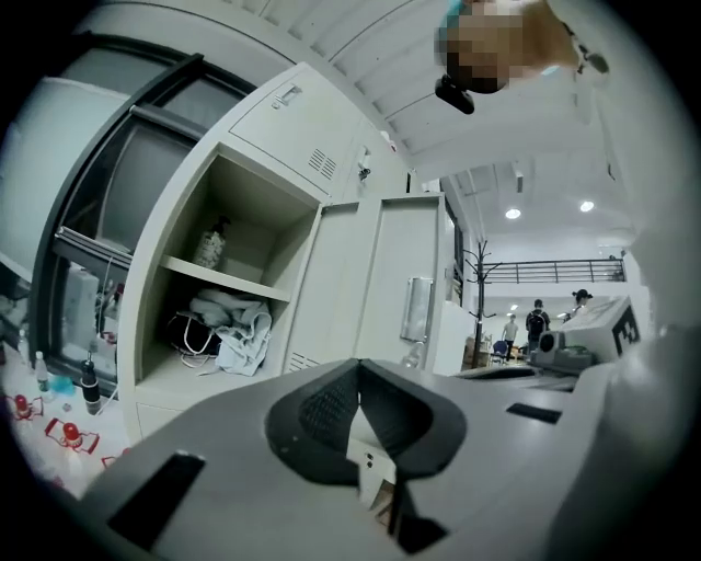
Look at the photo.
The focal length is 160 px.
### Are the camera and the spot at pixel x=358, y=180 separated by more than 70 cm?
No.

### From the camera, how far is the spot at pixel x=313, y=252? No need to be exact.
33 cm.

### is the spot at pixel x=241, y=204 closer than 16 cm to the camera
No.

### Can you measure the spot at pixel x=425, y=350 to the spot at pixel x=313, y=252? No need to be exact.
26 cm.

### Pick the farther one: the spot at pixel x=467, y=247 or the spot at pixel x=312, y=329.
The spot at pixel x=467, y=247.

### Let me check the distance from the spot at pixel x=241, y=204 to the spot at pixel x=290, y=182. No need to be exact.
23 cm.

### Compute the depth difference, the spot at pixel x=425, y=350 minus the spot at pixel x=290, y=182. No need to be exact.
-10 cm.

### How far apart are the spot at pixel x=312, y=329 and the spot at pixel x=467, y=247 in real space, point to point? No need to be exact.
636 cm.

